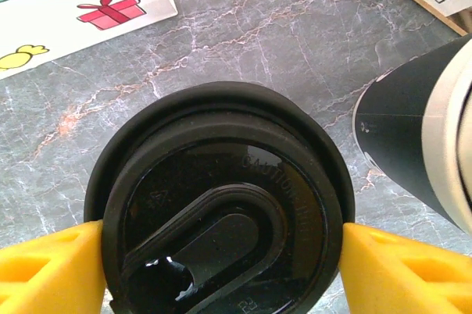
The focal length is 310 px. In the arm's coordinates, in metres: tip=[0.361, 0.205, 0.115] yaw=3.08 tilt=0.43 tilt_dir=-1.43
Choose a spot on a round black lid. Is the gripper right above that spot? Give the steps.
Round black lid: at (222, 197)
Where the gripper would land: (226, 238)
Error right in the picture ≈ -0.001 m
Error up in the picture ≈ 0.016 m
Picture right, in the arm's axes = (cos(yaw), sin(yaw)) = (cos(3.08), sin(3.08)) = (-0.998, 0.062)
Picture up, in the arm's axes = (-sin(yaw), cos(yaw)) = (-0.062, -0.998)
Move = error right × picture right + error up × picture up = -0.001 × (-0.998, 0.062) + 0.016 × (-0.062, -0.998) = (0.000, -0.016) m
Target = tip + move = (0.361, 0.205) + (0.000, -0.016) = (0.361, 0.189) m
Distance to move = √(0.000² + (-0.016)²) = 0.016 m
Lined up (within 0.02 m)? 0.016 < 0.02, so yes
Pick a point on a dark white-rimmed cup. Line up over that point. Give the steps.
Dark white-rimmed cup: at (421, 134)
Where the gripper would land: (226, 238)
Error right in the picture ≈ 0.061 m
Error up in the picture ≈ 0.032 m
Picture right, in the arm's axes = (cos(yaw), sin(yaw)) = (cos(3.08), sin(3.08)) = (-0.998, 0.062)
Picture up, in the arm's axes = (-sin(yaw), cos(yaw)) = (-0.062, -0.998)
Move = error right × picture right + error up × picture up = 0.061 × (-0.998, 0.062) + 0.032 × (-0.062, -0.998) = (-0.063, -0.028) m
Target = tip + move = (0.361, 0.205) + (-0.063, -0.028) = (0.298, 0.177) m
Distance to move = √((-0.063)² + (-0.028)²) = 0.069 m
Lined up before moving (within 0.02 m)? 0.069 ≥ 0.02, so no
